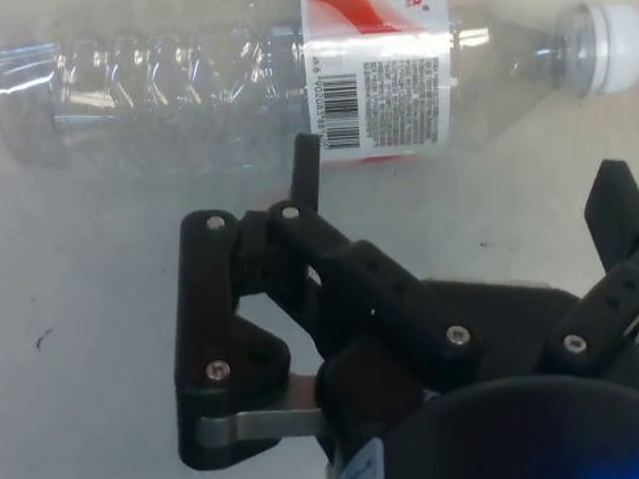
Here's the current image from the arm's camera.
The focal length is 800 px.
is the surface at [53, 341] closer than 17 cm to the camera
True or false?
False.
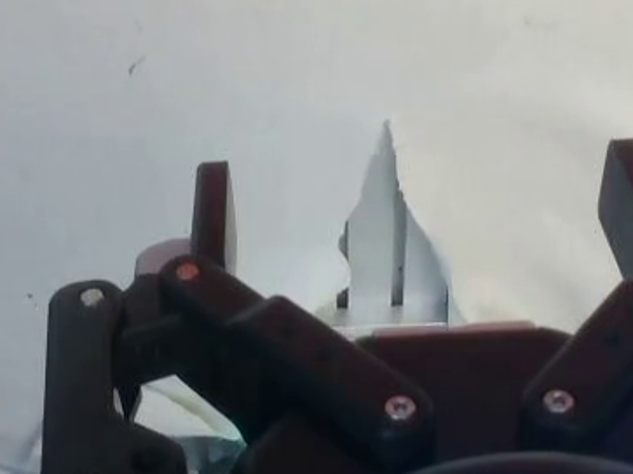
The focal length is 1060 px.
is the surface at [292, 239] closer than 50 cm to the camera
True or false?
False.
